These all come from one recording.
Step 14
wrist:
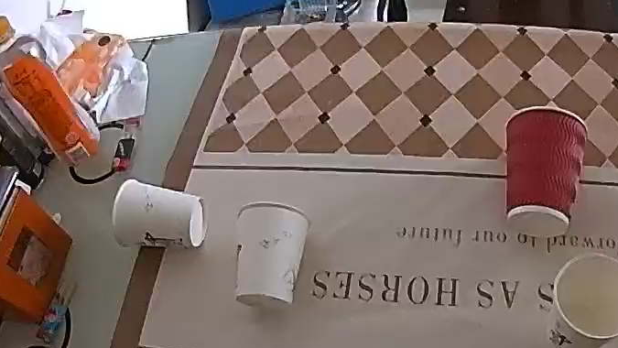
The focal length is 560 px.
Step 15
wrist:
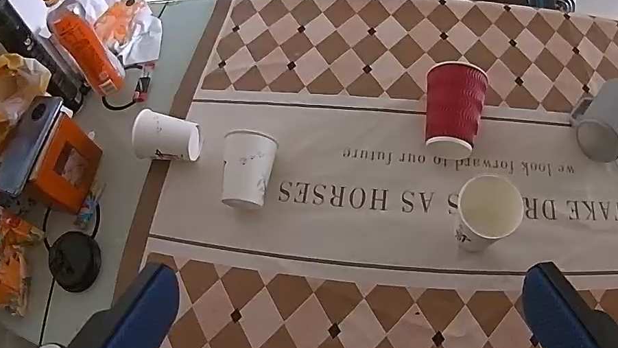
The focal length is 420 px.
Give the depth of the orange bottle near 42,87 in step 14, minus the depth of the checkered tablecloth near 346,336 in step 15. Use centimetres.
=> 9.7 centimetres.
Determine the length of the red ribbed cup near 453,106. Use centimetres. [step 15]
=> About 12.9 centimetres.
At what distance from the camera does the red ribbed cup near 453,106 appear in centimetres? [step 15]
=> About 52.6 centimetres.
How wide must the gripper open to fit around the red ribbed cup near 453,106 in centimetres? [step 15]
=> About 7.6 centimetres.
